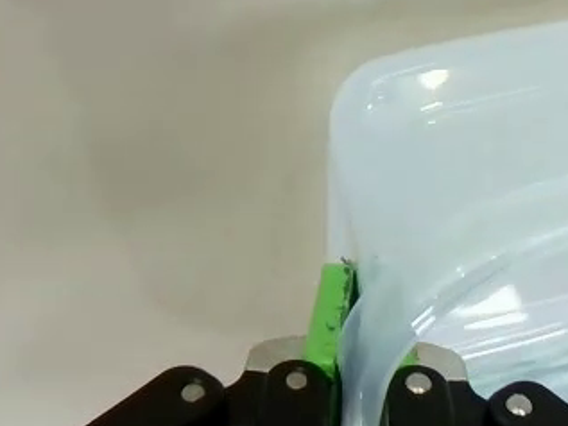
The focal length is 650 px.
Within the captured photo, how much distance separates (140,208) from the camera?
225 millimetres

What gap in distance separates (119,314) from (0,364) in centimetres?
6.6

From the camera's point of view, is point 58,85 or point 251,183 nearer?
point 58,85

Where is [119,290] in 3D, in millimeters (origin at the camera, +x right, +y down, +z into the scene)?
(-65, 31, 249)

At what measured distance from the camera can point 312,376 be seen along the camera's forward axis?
0.366 ft

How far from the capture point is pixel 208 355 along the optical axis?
0.922 ft

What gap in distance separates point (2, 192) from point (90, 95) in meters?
0.051

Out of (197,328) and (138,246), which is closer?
(138,246)

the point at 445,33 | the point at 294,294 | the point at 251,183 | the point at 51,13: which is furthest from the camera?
the point at 294,294

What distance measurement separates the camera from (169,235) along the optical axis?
235mm

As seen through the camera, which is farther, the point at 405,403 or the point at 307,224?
the point at 307,224

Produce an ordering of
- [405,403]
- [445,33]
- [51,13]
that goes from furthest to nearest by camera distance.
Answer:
[445,33] → [51,13] → [405,403]

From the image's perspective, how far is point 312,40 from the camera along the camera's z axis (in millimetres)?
195

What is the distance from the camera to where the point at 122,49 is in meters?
0.187

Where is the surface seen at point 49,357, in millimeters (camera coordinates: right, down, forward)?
(-102, 64, 268)

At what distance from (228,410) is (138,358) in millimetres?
177

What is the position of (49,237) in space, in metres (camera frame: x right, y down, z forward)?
(-0.085, 0.010, 0.227)

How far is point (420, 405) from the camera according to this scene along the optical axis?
105 millimetres

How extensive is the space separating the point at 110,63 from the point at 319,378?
12.2 cm

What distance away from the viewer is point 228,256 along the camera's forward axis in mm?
246

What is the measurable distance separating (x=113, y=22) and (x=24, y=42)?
2.9 cm

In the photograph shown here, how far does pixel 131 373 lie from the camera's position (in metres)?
0.282

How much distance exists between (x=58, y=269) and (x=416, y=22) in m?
0.157
